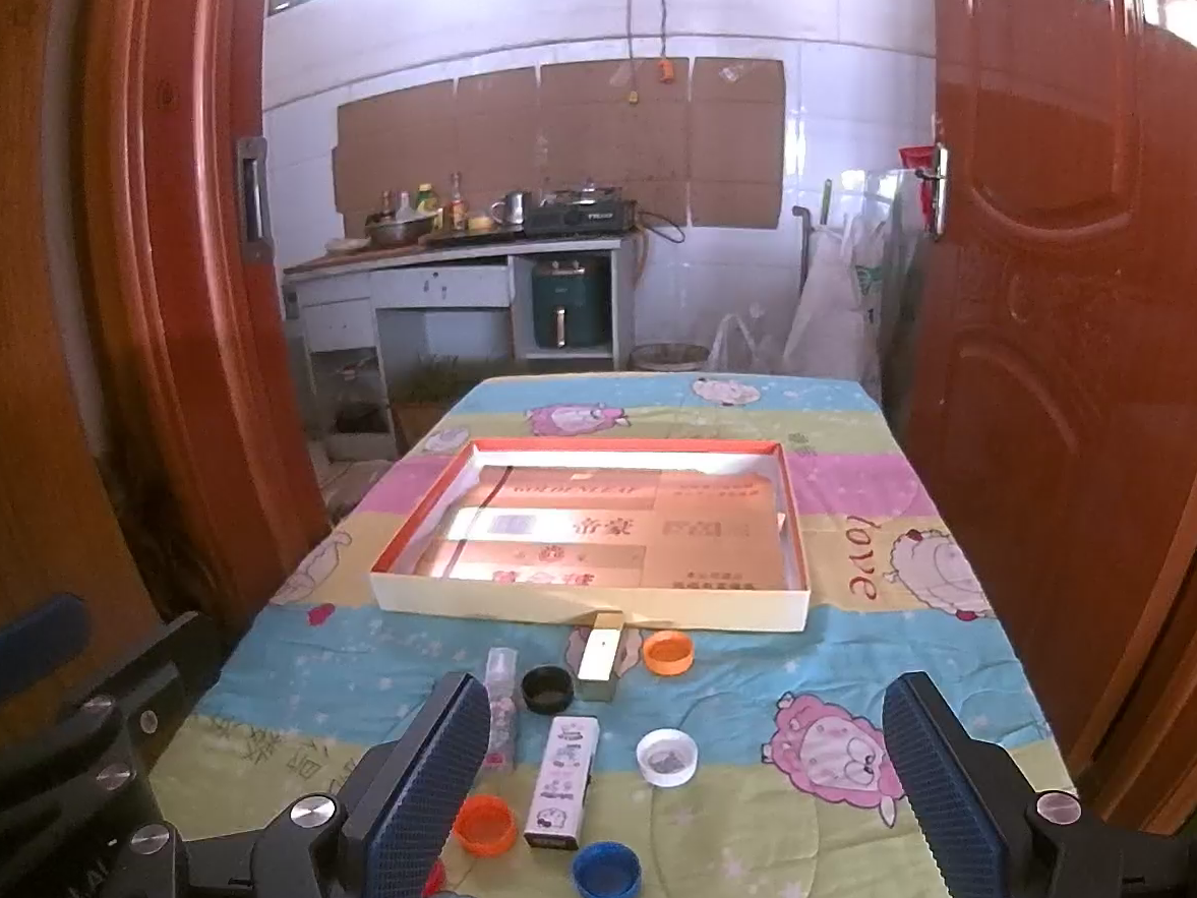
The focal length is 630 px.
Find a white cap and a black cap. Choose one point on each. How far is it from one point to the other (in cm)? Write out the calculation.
White cap: pixel (666, 757), depth ≈ 31.0 cm
Black cap: pixel (545, 689), depth ≈ 35.2 cm
Difference in the image plane ≈ 7.6 cm
Depth difference = 35.2 - 31.0 = 4.2 cm
Total distance = √(difference in the image plane² + depth difference²) = √(7.6² + 4.2²) = 8.7 cm
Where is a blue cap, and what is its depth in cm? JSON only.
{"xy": [606, 873], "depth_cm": 24.8}
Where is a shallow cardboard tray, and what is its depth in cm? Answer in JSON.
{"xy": [592, 611], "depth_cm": 39.6}
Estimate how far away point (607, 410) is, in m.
0.75
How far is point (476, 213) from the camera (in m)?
2.12
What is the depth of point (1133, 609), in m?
0.55
